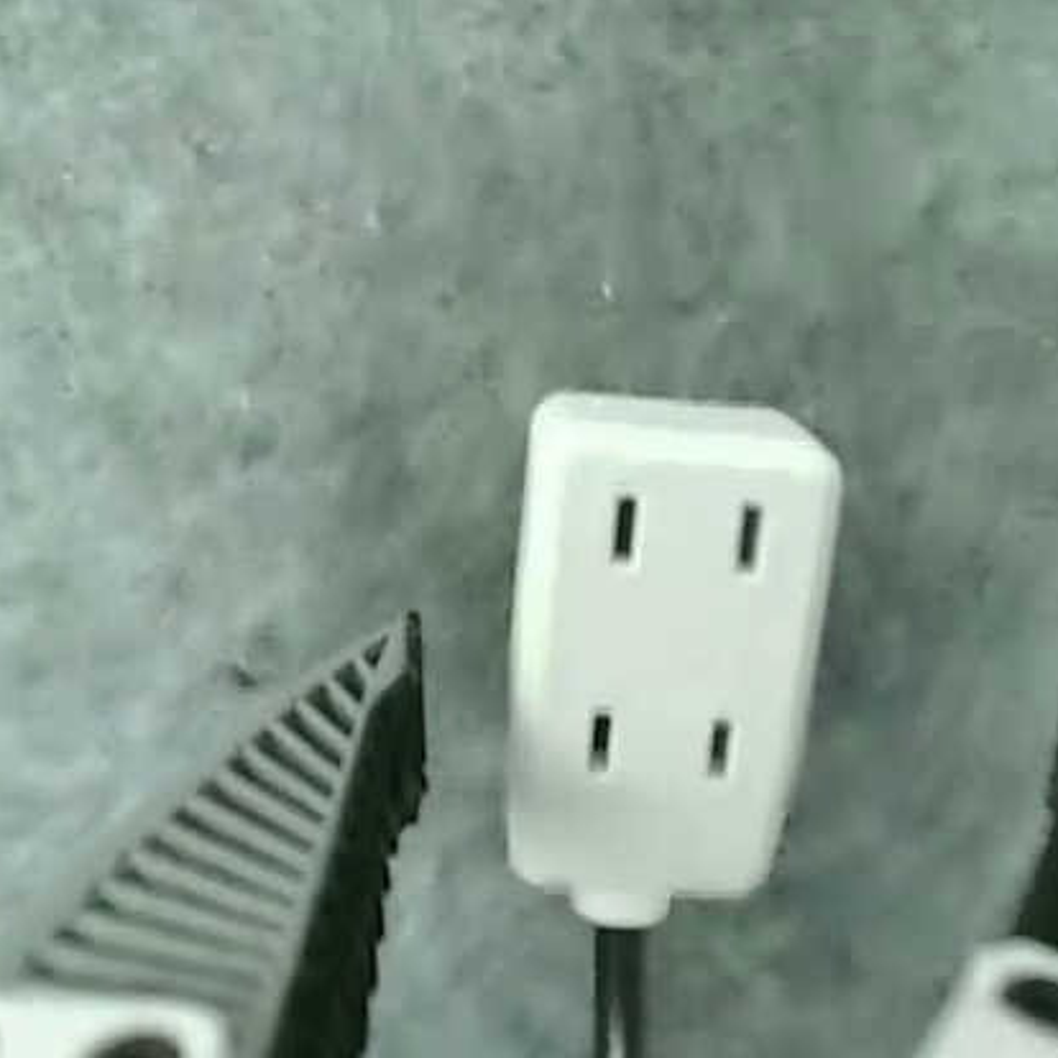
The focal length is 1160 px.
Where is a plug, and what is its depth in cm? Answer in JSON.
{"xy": [678, 520], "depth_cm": 10.2}
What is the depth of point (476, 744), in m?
0.12
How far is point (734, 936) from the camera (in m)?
0.13
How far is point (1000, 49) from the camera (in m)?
0.12
